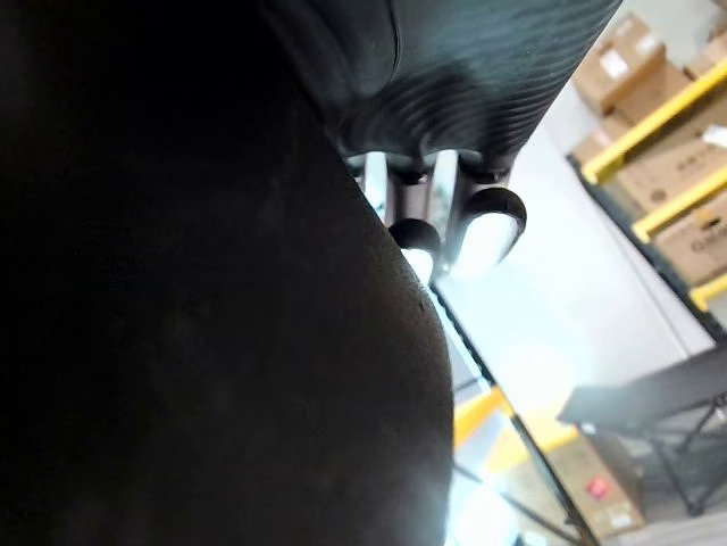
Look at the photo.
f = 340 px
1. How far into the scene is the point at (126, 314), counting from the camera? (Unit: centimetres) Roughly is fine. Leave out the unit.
4
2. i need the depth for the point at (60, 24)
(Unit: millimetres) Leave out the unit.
55
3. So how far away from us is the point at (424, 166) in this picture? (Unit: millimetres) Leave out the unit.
101
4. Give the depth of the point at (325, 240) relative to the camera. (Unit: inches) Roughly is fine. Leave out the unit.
2
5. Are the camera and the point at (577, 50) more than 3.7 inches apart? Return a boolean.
False
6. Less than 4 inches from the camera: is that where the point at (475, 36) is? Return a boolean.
True
